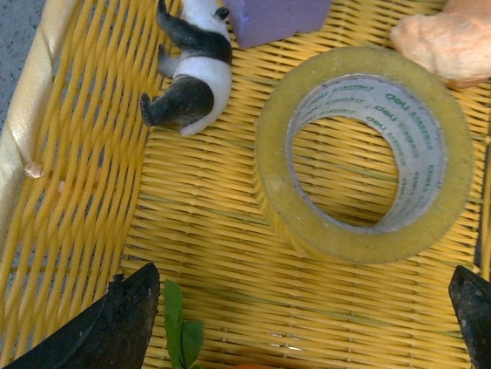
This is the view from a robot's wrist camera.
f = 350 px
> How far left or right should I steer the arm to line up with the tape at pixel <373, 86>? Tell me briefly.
4.4 centimeters to the right, approximately.
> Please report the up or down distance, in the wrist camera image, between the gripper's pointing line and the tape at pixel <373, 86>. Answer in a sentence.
Shift 3.4 centimeters up to line up.
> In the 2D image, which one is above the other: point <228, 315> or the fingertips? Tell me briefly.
In the 2D image, the fingertips are above point <228, 315>.
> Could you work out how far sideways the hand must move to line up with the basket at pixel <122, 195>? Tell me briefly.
Approximately 9.1 centimeters to the left.
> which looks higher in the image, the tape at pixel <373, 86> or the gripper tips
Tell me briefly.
In the image, the tape at pixel <373, 86> appears higher than the gripper tips.
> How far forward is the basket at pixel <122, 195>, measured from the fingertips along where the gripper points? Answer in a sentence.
I'd say 9.2 centimeters.
